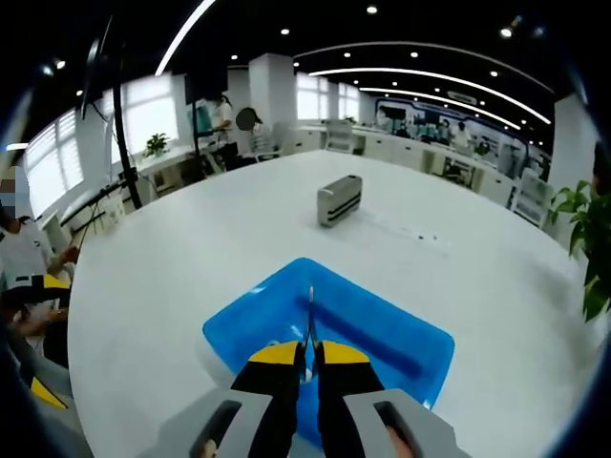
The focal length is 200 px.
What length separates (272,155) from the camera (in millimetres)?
2006

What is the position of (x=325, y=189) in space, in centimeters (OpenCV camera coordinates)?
(2.8, -8.9, 32.0)

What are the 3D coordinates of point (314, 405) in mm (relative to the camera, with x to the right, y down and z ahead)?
(5, 129, 125)

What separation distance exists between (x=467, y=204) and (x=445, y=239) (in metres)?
0.304

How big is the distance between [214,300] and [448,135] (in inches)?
225.77

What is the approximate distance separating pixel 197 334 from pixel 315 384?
0.131m

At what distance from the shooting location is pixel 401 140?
2.005 meters

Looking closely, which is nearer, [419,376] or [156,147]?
[419,376]

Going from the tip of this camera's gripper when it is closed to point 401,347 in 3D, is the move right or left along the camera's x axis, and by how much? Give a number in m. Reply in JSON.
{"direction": "right", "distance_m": 0.080}

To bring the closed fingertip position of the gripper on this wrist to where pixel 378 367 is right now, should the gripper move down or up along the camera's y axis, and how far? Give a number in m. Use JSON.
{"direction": "down", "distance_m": 0.050}

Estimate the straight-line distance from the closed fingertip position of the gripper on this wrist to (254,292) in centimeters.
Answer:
6.8

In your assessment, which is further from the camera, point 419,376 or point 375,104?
point 375,104

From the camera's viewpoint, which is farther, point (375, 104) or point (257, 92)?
point (375, 104)

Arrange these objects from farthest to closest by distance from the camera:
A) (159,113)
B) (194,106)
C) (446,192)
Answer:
(159,113)
(194,106)
(446,192)

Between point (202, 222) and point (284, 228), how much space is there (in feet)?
0.577

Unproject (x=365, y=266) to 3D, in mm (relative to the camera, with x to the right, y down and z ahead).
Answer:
(78, 31, 266)

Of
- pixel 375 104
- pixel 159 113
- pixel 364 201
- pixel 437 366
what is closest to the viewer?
pixel 437 366

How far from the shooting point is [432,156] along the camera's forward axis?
235.3 cm

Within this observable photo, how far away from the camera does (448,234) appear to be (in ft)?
1.105

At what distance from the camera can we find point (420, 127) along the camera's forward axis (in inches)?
154.82

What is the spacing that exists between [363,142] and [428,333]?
9.458 ft

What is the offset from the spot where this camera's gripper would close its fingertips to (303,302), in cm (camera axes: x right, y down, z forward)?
(-0.9, 0.1, 8.6)

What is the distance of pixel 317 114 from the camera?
4.799 metres

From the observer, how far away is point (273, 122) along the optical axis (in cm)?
345.9

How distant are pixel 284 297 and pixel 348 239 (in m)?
0.161

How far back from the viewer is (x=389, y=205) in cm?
43.1

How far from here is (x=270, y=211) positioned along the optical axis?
1.322 feet
